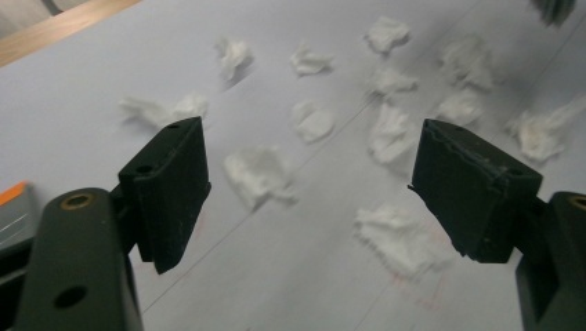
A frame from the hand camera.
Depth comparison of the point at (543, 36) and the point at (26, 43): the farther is the point at (26, 43).
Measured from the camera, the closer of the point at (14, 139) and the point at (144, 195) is the point at (144, 195).
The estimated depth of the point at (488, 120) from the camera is 23.6 cm.
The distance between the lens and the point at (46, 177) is 22.2 cm.
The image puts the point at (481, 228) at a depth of 7.9 cm.
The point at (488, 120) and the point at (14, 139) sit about 38.2 cm from each other.
